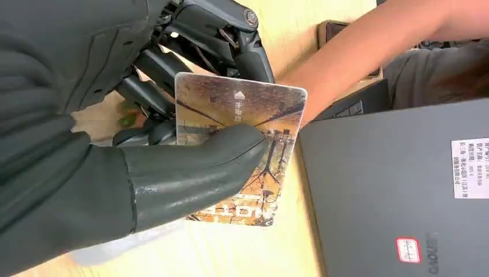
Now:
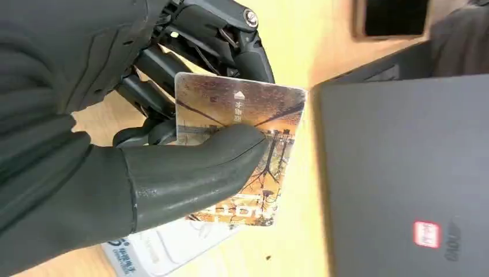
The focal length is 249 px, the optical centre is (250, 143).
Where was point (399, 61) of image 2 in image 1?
[363, 98]
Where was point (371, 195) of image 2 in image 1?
[355, 219]
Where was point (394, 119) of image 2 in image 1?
[363, 147]
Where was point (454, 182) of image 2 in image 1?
[422, 198]
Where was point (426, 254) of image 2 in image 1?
[410, 268]
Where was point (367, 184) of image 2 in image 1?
[349, 208]
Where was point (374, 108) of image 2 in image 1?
[346, 140]
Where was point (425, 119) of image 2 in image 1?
[389, 146]
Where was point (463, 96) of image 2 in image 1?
[414, 124]
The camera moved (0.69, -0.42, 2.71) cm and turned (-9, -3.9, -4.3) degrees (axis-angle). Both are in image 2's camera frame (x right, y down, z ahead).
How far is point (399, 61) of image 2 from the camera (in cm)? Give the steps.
Match in image 1: (363, 98)
Lens distortion: small
Corrected for the turn = (363, 98) rotated by (9, 3.9, 4.3) degrees = (394, 64)
Disparity in x = 394 − 399 = -5 px, too small to triangulate
Depth by eye ≈ 33.2 cm
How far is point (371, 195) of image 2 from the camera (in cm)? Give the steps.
Match in image 1: (355, 219)
Lens distortion: small
Corrected for the turn = (355, 219) rotated by (9, 3.9, 4.3) degrees = (367, 188)
Disparity in y = 188 − 195 = -7 px, too small to triangulate
Depth by eye ≈ 27.5 cm
